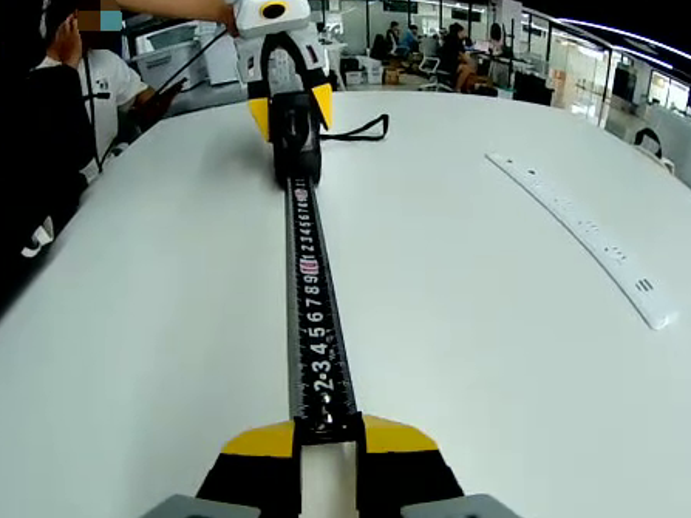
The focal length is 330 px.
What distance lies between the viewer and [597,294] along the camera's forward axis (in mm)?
189

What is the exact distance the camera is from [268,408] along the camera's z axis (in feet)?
0.453

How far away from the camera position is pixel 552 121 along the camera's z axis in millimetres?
608

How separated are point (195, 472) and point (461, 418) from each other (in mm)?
123

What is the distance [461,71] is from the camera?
3.715 metres

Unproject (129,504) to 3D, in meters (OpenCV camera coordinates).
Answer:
(-0.095, 0.110, 0.090)

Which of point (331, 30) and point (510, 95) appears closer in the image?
point (510, 95)

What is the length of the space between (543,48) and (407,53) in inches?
98.84

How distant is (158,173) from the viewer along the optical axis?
361mm

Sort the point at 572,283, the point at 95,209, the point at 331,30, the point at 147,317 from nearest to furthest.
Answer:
the point at 147,317, the point at 572,283, the point at 95,209, the point at 331,30

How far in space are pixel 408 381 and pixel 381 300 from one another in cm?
5.6

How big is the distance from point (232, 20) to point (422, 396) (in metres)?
0.430

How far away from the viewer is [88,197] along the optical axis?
1.091 ft

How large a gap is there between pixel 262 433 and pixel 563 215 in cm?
31.9

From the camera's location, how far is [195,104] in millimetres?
1090

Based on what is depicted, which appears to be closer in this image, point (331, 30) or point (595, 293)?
point (595, 293)

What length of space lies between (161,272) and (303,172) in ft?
0.496

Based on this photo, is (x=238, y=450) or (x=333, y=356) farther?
(x=333, y=356)

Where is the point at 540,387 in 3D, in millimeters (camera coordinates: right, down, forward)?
(103, 67, 141)

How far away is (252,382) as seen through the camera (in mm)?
149

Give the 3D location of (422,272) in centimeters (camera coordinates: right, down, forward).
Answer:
(5.1, 0.9, 21.1)

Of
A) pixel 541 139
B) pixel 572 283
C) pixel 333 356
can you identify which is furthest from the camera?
pixel 541 139

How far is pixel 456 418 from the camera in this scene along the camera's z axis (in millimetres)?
133
